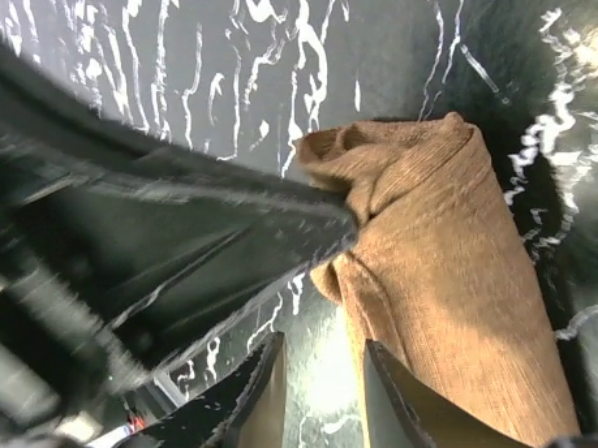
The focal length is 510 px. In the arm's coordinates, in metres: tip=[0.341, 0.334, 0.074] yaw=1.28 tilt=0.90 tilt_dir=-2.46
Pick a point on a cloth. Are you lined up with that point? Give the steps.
Cloth: at (434, 283)
Going straight down, the gripper lands at: (399, 308)
Error right in the image ≈ 0.013 m
Error up in the image ≈ 0.013 m
Image right, in the arm's axes = (cos(yaw), sin(yaw)) = (cos(1.28), sin(1.28)) = (0.287, 0.958)
Image up, in the arm's axes = (-sin(yaw), cos(yaw)) = (-0.958, 0.287)
Move = error right × image right + error up × image up = 0.013 × (0.287, 0.958) + 0.013 × (-0.958, 0.287) = (-0.009, 0.016) m
Goal = tip + move = (0.341, 0.334) + (-0.009, 0.016) = (0.332, 0.350) m
Distance to move = √((-0.009)² + 0.016²) = 0.018 m
Lined up (within 0.02 m)? 0.018 < 0.02, so yes
